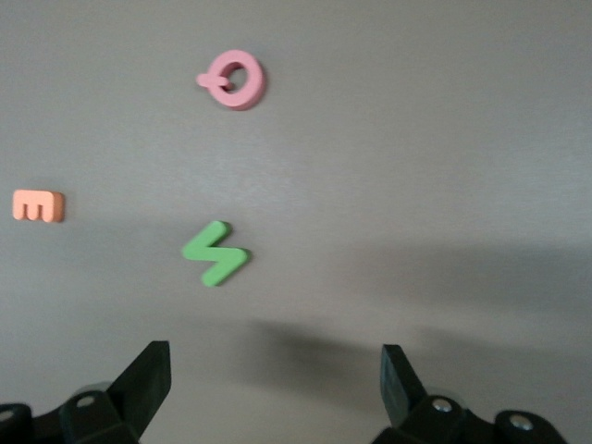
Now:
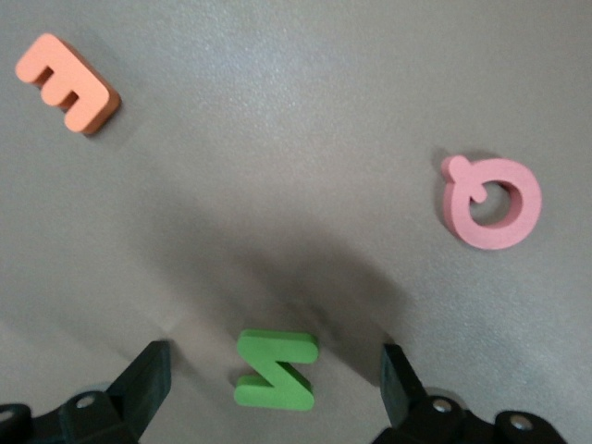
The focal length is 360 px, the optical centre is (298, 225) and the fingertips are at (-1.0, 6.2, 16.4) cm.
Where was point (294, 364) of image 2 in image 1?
[218, 241]
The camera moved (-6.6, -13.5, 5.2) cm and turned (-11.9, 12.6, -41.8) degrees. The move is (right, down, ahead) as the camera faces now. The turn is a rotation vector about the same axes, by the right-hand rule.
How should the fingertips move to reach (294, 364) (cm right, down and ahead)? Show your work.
Match in image 1: (218, 241)
Lens distortion: small
With the camera's turn undone = (218, 241) rotated by (11.9, -12.6, 41.8) degrees = (171, 77)
Parallax in y = 77 - 364 = -287 px
Pixels from centre = 77 - 225 = -148 px
Depth = (focal length * move down - pixels from centre * move ahead) / parallax = (360 * (-13.5) - (-148) * 5.2) / (-287) = (-4860 - (-769.6)) / (-287) = -4090.4 / (-287) = 14.3 cm
Right of the camera = (x - centre x) * depth / focal length = (294 - 298) * 14.3 / 360 = -0.2 cm
Down from the camera = (y - centre y) * depth / focal length = (364 - 225) * 14.3 / 360 = 5.5 cm
Offset = (right, down, depth) - fingertips = (-0.2, 5.5, 14.3) - (-1.0, 6.2, 16.4) = (0.8, -0.7, -2.1) cm
Between the fingers? yes
